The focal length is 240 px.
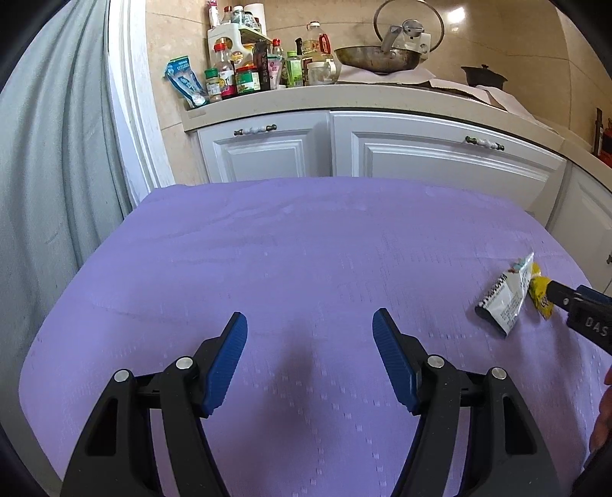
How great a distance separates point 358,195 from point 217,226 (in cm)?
20.5

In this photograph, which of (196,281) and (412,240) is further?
(412,240)

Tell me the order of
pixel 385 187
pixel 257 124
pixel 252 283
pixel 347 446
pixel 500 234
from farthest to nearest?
pixel 257 124, pixel 385 187, pixel 500 234, pixel 252 283, pixel 347 446

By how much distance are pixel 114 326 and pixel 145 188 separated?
38.9 centimetres

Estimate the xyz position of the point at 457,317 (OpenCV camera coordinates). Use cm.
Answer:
(12.4, 5.1, 16.3)

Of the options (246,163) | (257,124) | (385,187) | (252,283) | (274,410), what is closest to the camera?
(274,410)

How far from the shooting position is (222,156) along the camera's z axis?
23.98 inches

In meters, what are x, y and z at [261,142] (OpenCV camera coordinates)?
(-0.130, -0.309, 0.571)

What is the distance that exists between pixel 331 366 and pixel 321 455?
0.06 metres

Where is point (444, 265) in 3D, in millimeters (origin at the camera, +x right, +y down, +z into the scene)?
(137, 10, 210)

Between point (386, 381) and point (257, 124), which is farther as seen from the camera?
point (257, 124)

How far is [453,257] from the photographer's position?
218 mm

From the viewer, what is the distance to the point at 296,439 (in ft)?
0.36

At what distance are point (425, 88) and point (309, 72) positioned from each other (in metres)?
0.36

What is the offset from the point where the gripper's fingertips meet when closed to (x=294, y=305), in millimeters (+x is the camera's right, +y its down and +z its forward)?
(-12, 6, 62)

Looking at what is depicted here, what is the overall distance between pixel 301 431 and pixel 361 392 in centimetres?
4.6

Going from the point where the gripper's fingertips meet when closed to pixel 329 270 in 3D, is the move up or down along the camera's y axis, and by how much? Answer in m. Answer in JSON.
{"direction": "up", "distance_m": 0.022}

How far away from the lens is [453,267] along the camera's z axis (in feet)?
0.68

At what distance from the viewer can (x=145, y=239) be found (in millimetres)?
291

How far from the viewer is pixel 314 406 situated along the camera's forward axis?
0.13 m

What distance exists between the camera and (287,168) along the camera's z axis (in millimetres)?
609

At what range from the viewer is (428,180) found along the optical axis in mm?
521

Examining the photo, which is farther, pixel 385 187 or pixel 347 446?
pixel 385 187

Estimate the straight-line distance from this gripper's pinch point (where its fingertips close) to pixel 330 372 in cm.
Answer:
4.8

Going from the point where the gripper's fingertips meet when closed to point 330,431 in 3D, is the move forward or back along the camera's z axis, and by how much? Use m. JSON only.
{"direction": "back", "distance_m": 0.018}

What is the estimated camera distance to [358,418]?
117mm

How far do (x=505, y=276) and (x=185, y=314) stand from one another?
30.3 cm
